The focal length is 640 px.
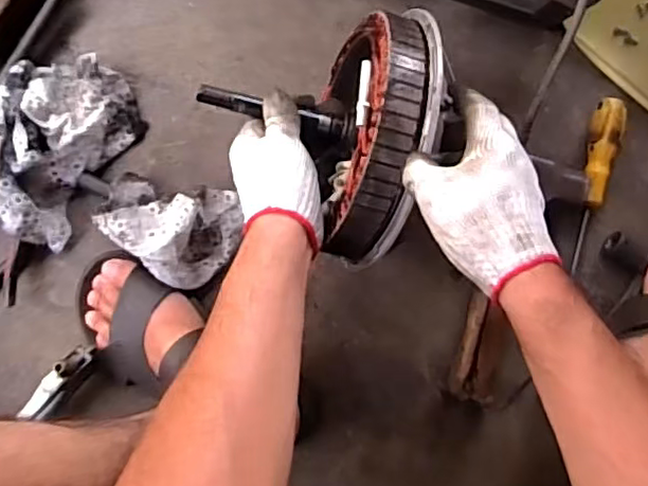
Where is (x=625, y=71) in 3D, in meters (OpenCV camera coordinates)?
(0.333, -0.189, 0.674)

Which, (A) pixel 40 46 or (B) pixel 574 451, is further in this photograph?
(A) pixel 40 46

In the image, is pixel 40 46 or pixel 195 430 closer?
pixel 195 430

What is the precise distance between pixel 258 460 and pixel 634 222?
51.2 centimetres

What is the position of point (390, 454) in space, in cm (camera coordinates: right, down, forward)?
(7.1, 21.7, 68.8)

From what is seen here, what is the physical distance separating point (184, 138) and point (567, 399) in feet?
1.464

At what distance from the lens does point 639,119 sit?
2.231 ft

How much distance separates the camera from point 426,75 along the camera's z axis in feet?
1.483

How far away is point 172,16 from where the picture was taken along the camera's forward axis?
64.9 centimetres

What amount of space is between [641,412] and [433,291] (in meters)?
0.334

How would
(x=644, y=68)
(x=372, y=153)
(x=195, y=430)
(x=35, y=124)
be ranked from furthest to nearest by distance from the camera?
(x=644, y=68), (x=35, y=124), (x=372, y=153), (x=195, y=430)

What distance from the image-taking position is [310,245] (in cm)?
47.7

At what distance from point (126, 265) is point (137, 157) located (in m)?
0.110

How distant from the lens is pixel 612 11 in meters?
0.664

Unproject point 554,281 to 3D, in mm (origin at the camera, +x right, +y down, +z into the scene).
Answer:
(135, 21, 370)

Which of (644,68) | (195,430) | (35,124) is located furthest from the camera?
(644,68)

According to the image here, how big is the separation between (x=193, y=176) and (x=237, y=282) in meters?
0.268

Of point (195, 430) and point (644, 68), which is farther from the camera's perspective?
point (644, 68)

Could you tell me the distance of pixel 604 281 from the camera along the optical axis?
0.683 metres

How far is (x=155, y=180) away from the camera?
2.166 feet

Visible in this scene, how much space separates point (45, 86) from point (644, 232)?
0.629m

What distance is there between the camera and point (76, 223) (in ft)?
2.173

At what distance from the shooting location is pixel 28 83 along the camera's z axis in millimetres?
607
